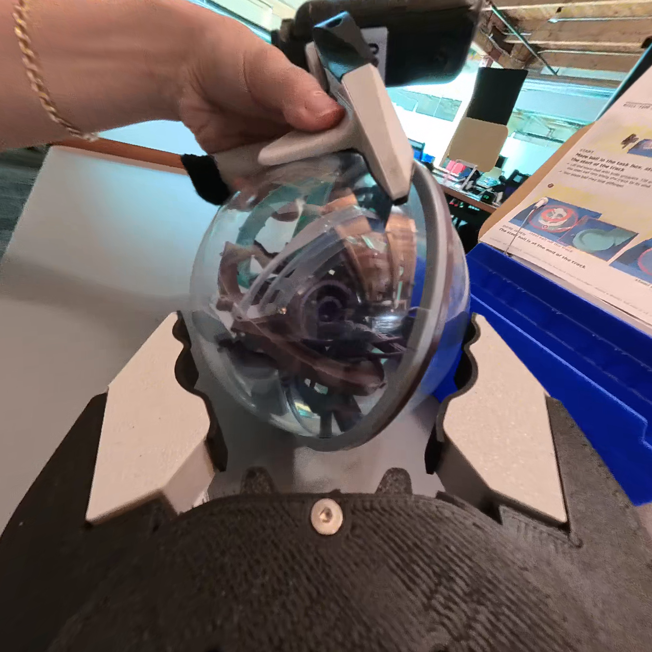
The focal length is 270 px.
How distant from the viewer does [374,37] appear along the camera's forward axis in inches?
6.59

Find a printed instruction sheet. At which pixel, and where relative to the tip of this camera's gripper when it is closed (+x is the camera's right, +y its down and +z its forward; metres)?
(578,225), offset (0.325, -0.114, 0.199)

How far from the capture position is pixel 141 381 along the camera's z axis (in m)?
0.083

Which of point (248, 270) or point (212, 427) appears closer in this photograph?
point (212, 427)

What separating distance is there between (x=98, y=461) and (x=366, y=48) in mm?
168

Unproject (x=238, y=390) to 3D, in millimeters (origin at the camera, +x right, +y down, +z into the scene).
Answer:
(-38, 28, 117)

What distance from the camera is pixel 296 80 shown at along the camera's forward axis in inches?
4.81

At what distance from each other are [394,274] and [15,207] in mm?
2392

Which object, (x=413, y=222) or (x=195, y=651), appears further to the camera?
(x=413, y=222)

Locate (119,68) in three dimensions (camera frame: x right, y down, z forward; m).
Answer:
(-0.117, -0.147, 0.155)

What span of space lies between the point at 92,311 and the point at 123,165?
424mm

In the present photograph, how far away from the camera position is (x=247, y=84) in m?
0.145

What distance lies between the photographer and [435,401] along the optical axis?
10.21 inches

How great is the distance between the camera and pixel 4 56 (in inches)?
5.79

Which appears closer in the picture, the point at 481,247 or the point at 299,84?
the point at 299,84

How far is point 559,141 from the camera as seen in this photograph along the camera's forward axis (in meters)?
4.968

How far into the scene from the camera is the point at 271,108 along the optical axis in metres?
0.139

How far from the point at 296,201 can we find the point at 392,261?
4.5 cm
